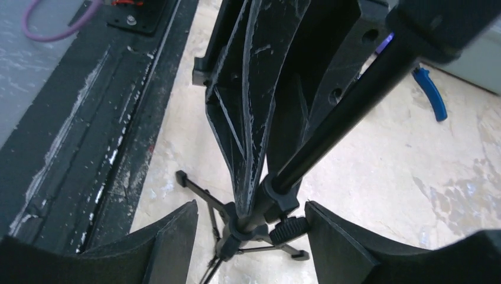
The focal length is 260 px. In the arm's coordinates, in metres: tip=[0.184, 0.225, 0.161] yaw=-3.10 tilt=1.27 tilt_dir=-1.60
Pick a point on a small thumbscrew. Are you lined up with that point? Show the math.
Small thumbscrew: at (290, 227)
Where the gripper would land if lowered straight down: (251, 208)
Offset right in the image ≈ 0.018 m
Offset up in the image ≈ -0.013 m
Image right, in the arm's axes = (cos(yaw), sin(yaw)) = (cos(-3.10), sin(-3.10)) = (-0.999, -0.042)
Image up, in the arm's axes = (-sin(yaw), cos(yaw)) = (0.042, -0.999)
Move = offset right × image right + offset up × image up = 0.018 × (-0.999, -0.042) + (-0.013) × (0.042, -0.999) = (-0.019, 0.012) m
Target = tip + move = (0.184, 0.225) + (-0.019, 0.012) = (0.165, 0.237) m
Distance to move = √((-0.019)² + 0.012²) = 0.022 m
Lined up (within 0.02 m)? 0.022 ≥ 0.02, so no
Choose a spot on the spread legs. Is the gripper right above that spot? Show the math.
Spread legs: at (201, 189)
Where the gripper would land if lowered straight down: (251, 208)
Offset right in the image ≈ -0.028 m
Offset up in the image ≈ 0.062 m
Image right, in the arm's axes = (cos(yaw), sin(yaw)) = (cos(-3.10), sin(-3.10)) = (-0.999, -0.042)
Image up, in the arm's axes = (-sin(yaw), cos(yaw)) = (0.042, -0.999)
Move = offset right × image right + offset up × image up = -0.028 × (-0.999, -0.042) + 0.062 × (0.042, -0.999) = (0.031, -0.061) m
Target = tip + move = (0.184, 0.225) + (0.031, -0.061) = (0.215, 0.164) m
Distance to move = √(0.031² + (-0.061)²) = 0.068 m
Lined up (within 0.02 m)? 0.068 ≥ 0.02, so no
